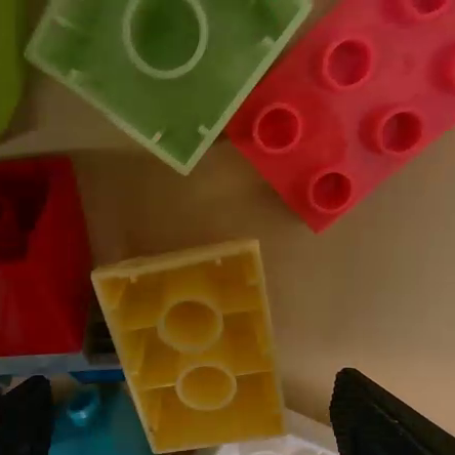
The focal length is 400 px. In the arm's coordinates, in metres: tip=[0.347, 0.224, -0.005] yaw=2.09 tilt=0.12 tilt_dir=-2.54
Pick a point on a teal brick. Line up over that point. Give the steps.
Teal brick: pixel (101, 442)
Spot straight below the gripper: (193, 395)
Gap right in the image ~ -0.023 m
Gap up in the image ~ -0.017 m
Image right, in the arm's axes = (cos(yaw), sin(yaw)) = (cos(2.09), sin(2.09)) = (-0.496, 0.868)
Image up, in the arm's axes = (-sin(yaw), cos(yaw)) = (-0.868, -0.496)
Move = gap right * image right + gap up * image up = -0.023 * (-0.496, 0.868) + (-0.017) * (-0.868, -0.496) = (0.026, -0.012) m
Target = tip + move = (0.347, 0.224) + (0.026, -0.012) = (0.373, 0.212) m
Distance to move = sqrt(0.026**2 + (-0.012)**2) = 0.029 m
Already lined up (within 0.02 m)? 0.029 >= 0.02, so no
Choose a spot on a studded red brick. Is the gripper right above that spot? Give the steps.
Studded red brick: pixel (377, 92)
Spot straight below the gripper: (193, 395)
Gap right in the image ~ 0.035 m
Gap up in the image ~ 0.066 m
Image right, in the arm's axes = (cos(yaw), sin(yaw)) = (cos(2.09), sin(2.09)) = (-0.496, 0.868)
Image up, in the arm's axes = (-sin(yaw), cos(yaw)) = (-0.868, -0.496)
Move = gap right * image right + gap up * image up = 0.035 * (-0.496, 0.868) + 0.066 * (-0.868, -0.496) = (-0.075, -0.002) m
Target = tip + move = (0.347, 0.224) + (-0.075, -0.002) = (0.272, 0.222) m
Distance to move = sqrt((-0.075)**2 + (-0.002)**2) = 0.075 m
Lined up (within 0.02 m)? 0.075 >= 0.02, so no
